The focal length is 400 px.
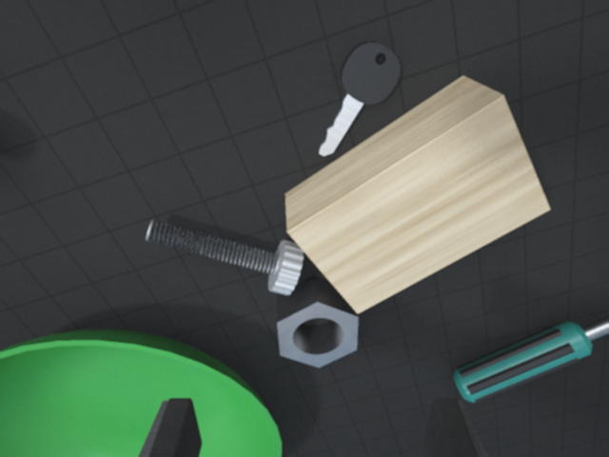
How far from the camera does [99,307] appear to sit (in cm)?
20.3

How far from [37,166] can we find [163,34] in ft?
0.249

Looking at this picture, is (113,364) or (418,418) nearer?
(113,364)

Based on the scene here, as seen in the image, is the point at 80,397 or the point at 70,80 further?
the point at 80,397

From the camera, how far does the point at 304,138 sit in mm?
165

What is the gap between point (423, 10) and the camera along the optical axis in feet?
0.470

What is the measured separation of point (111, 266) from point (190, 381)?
0.275 feet

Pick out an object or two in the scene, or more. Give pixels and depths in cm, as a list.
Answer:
- screwdriver (527,359): 22.0 cm
- nut (316,337): 21.1 cm
- bowl (122,397): 23.4 cm
- bolt (272,263): 17.8 cm
- key (362,87): 15.2 cm
- block (417,195): 14.4 cm

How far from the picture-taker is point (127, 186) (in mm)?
171

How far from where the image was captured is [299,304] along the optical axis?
19.0 centimetres

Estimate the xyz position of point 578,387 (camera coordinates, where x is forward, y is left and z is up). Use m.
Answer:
(0.262, -0.178, -0.103)

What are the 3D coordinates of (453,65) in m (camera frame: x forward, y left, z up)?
(0.153, -0.057, 0.062)

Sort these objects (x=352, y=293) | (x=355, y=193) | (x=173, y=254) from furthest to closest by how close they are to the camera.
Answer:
(x=173, y=254), (x=352, y=293), (x=355, y=193)

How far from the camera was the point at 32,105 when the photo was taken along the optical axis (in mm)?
151

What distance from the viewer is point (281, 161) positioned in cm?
16.9

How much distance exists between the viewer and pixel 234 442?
24.5 centimetres

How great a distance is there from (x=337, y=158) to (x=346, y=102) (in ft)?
0.080

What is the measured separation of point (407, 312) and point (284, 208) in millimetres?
93
